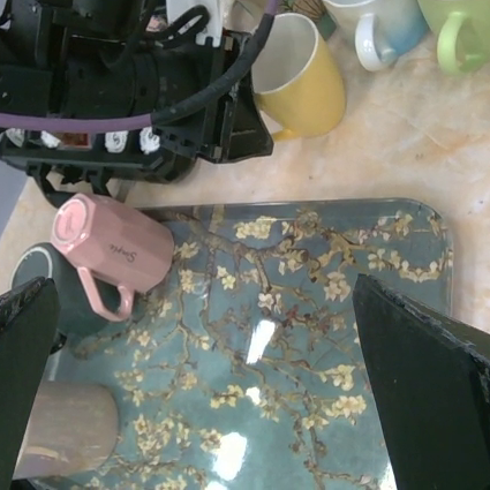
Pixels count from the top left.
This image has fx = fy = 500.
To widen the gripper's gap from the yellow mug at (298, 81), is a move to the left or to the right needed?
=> Left
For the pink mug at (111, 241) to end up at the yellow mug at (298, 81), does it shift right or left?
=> Right
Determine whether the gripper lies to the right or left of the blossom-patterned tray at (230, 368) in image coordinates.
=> Left
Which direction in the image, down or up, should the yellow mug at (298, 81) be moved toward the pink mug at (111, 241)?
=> Down
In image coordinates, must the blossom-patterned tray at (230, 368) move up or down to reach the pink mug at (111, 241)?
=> Up
